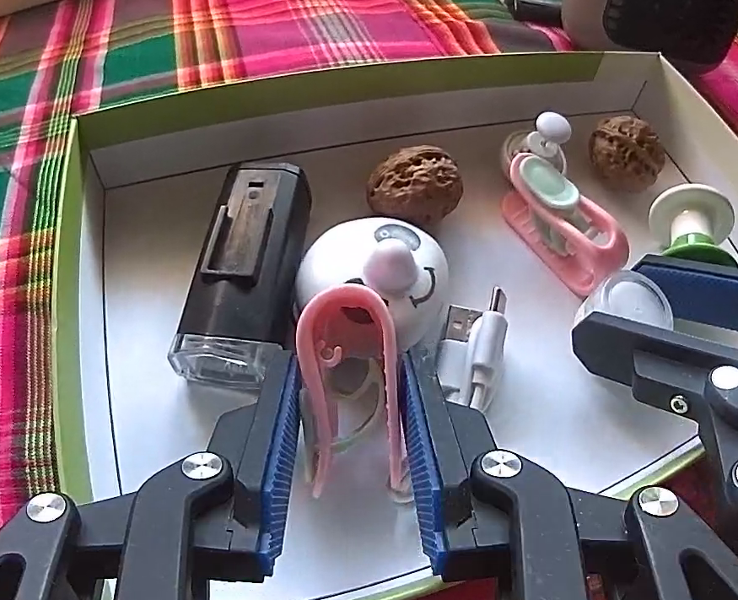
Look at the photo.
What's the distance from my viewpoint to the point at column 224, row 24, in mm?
I'd estimate 228mm.
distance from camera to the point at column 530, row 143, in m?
Somewhere near 0.169m.
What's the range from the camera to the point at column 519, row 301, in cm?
I'd estimate 15.9cm.
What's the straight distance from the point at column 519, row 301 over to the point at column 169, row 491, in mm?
They're about 119mm apart.
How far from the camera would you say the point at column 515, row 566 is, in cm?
Roughly 6.3cm from the viewpoint.
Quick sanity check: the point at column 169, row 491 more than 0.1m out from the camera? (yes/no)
no
